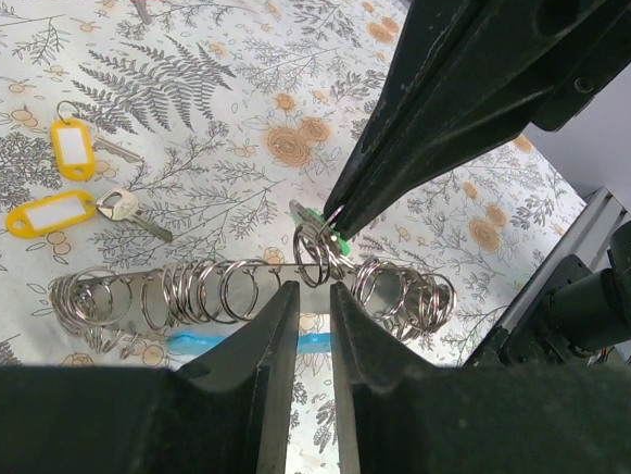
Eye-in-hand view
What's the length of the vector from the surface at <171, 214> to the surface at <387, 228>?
18 centimeters.

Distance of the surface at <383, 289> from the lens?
16 centimeters.

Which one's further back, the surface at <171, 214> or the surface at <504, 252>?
The surface at <504, 252>.

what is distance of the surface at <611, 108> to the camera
56 centimeters.

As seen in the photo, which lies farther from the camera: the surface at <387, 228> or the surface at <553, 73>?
The surface at <387, 228>.

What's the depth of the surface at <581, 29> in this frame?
11 centimeters.

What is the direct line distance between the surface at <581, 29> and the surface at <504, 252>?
35 centimeters.

